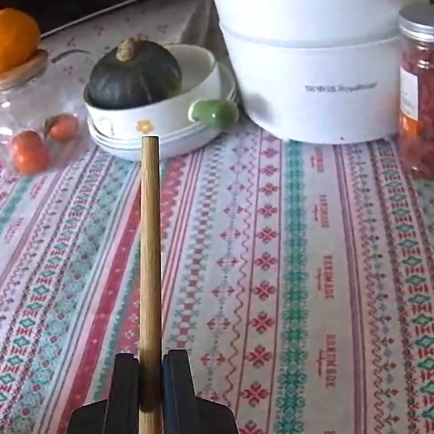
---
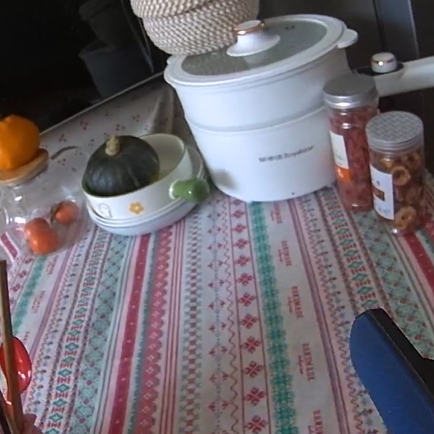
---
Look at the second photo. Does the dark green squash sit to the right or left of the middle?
left

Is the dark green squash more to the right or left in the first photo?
left

